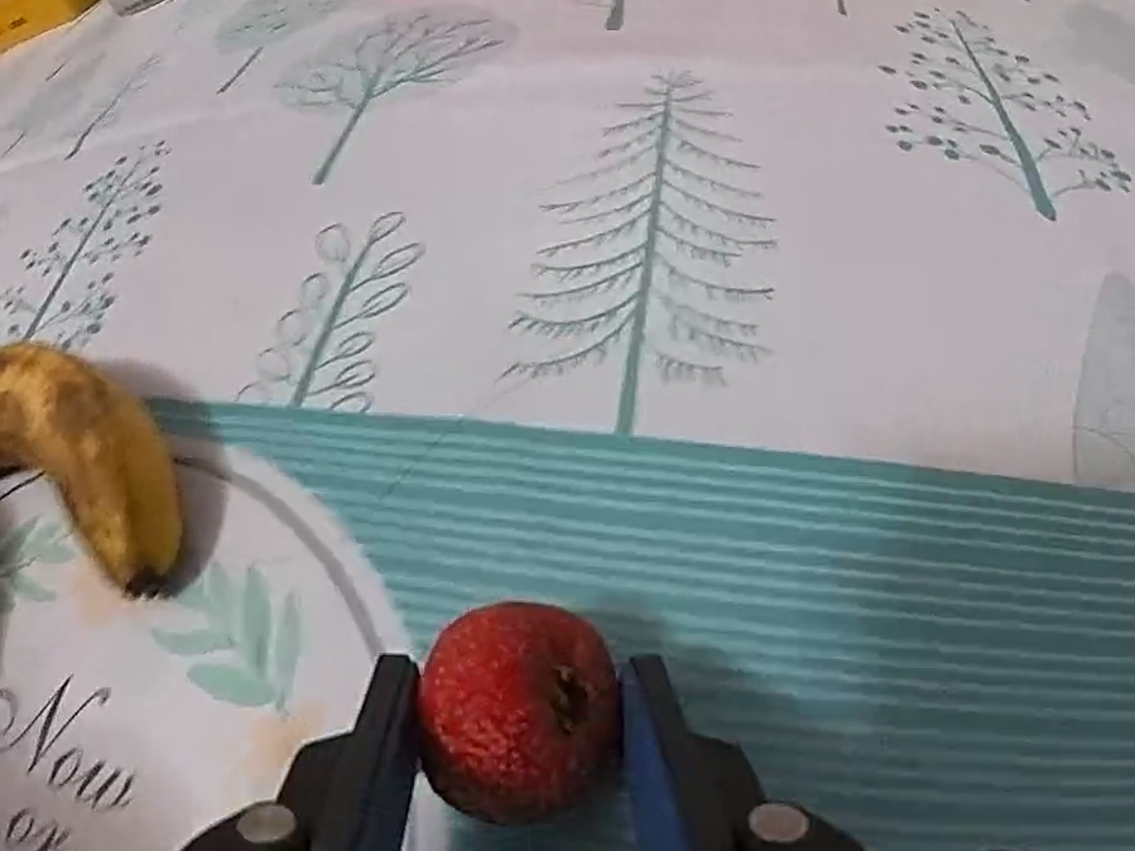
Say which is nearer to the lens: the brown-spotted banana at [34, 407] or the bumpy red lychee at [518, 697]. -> bumpy red lychee
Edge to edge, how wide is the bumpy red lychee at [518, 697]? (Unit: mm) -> 30
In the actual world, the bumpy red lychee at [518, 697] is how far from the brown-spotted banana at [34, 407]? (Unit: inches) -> 5.7
